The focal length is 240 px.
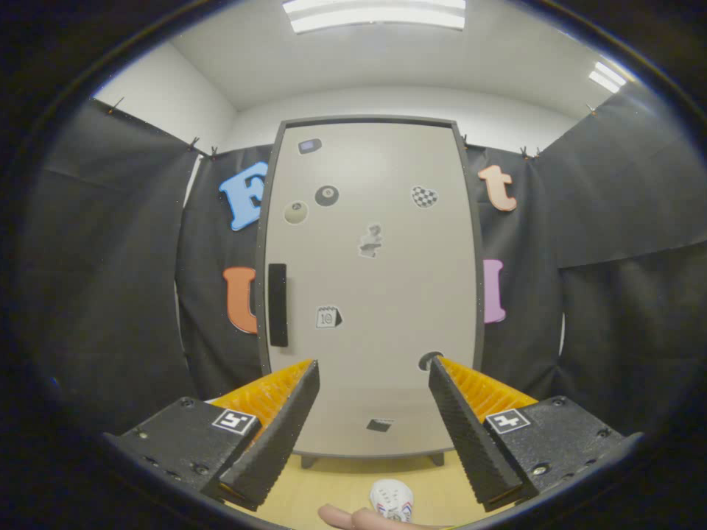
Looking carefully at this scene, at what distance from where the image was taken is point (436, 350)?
34.8 centimetres

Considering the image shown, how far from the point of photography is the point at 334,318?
36.1 centimetres

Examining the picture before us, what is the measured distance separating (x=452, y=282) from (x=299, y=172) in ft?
1.121

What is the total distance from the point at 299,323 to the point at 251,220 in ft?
2.463

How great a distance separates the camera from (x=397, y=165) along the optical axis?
0.390 m

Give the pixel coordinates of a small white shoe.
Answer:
(392, 499)

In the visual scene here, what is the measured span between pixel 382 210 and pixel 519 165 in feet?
3.713

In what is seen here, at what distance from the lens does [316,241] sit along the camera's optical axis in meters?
0.378

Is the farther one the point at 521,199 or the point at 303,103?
the point at 303,103

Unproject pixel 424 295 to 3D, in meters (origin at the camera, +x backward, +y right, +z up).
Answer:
(-0.360, 0.110, -0.054)

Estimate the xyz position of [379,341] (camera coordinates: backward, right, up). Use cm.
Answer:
(-35.5, 3.9, -13.5)

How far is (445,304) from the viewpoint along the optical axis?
14.05 inches

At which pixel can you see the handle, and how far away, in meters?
[278,305], 0.349 meters

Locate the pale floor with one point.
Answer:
[332, 489]

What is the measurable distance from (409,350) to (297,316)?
185mm

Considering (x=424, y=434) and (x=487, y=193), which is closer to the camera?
(x=424, y=434)

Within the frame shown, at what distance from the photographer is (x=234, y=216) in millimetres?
949

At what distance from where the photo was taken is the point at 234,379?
838 mm

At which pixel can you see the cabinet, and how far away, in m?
[373,286], 0.365 m

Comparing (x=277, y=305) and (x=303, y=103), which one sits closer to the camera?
(x=277, y=305)

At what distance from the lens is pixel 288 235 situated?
0.382m
